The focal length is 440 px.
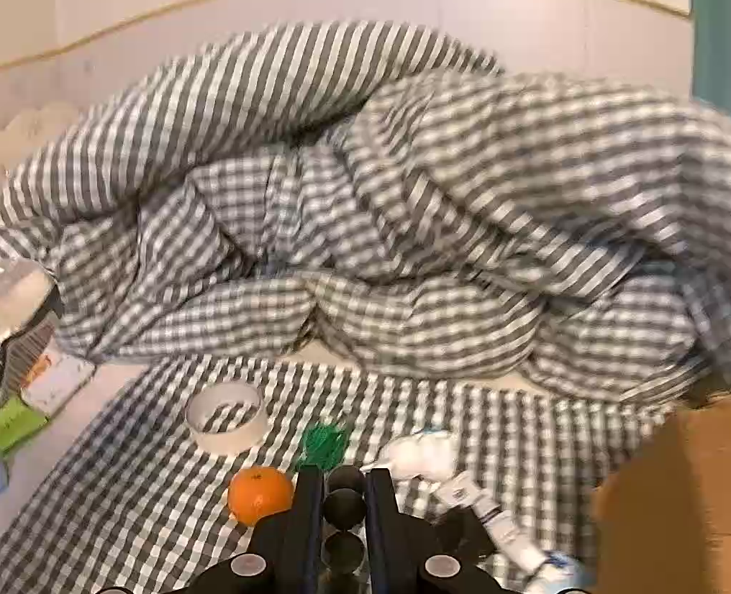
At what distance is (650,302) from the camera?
382 millimetres

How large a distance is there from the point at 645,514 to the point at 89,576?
422mm

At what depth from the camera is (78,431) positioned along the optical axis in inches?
16.36

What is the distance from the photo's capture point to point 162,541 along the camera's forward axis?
303 mm

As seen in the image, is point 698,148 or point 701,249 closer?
point 698,148

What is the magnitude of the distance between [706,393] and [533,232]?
0.267 metres

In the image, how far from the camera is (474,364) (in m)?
0.445

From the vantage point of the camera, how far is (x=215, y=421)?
437 millimetres

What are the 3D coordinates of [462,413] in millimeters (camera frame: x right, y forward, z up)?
(97, 426, -114)

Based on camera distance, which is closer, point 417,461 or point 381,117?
point 417,461

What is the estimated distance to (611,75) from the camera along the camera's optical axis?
976mm

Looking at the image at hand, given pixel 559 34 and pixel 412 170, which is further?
pixel 559 34

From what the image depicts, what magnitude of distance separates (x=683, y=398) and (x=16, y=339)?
560 mm

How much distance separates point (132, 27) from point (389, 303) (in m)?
1.398

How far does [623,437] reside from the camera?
0.371 meters

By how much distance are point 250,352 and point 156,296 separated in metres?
0.132

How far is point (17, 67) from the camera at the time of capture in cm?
104.5

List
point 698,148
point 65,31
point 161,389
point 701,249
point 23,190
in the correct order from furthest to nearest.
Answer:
point 65,31
point 161,389
point 23,190
point 701,249
point 698,148

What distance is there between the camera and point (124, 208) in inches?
18.03

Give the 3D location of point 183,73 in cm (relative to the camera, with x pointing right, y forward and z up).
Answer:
(-17.9, 39.0, 23.7)

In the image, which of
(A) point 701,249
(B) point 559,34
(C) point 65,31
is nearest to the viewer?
(A) point 701,249

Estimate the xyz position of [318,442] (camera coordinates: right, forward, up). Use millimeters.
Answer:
(-39, 359, -122)

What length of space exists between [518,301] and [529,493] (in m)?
0.188
